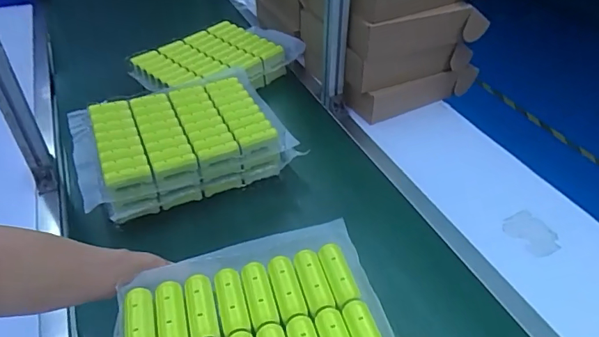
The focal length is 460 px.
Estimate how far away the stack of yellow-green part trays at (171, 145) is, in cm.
94.2
